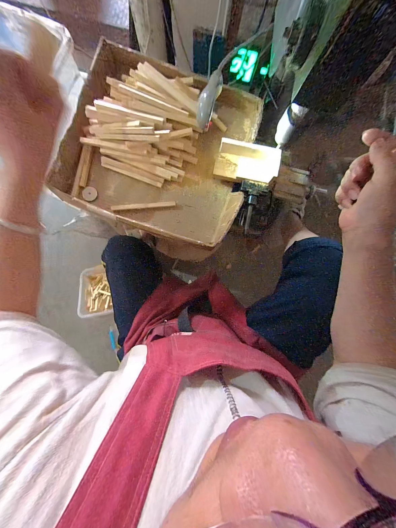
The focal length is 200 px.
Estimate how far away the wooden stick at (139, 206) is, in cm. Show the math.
Opposite edges: (110, 209), (176, 204)
True size ≈ 16.8 cm
Size in the image = √((176 - 110)² + (209 - 204)²) = 66 px
Depth = focal length × true size / size in the image = 200 × 16.8 / 66 = 50.9 cm
